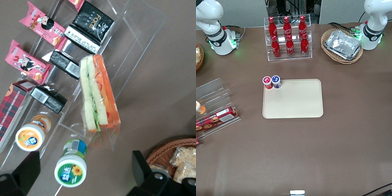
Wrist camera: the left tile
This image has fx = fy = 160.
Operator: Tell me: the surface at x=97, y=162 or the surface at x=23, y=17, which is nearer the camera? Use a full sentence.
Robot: Of the surface at x=97, y=162 and the surface at x=23, y=17, the camera is closer to the surface at x=23, y=17.
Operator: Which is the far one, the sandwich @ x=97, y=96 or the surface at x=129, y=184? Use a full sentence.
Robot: Of the sandwich @ x=97, y=96 and the surface at x=129, y=184, the one sitting further away is the surface at x=129, y=184.
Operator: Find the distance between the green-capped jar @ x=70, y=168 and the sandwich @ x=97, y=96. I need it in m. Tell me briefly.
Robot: Straight-line distance, the green-capped jar @ x=70, y=168 to the sandwich @ x=97, y=96: 0.133 m.
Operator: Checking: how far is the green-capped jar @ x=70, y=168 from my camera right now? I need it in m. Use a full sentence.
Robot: The estimated depth of the green-capped jar @ x=70, y=168 from the camera is 0.267 m.
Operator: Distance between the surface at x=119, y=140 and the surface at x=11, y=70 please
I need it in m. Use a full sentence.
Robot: Measured point to point, the surface at x=119, y=140 and the surface at x=11, y=70 are 0.396 m apart.
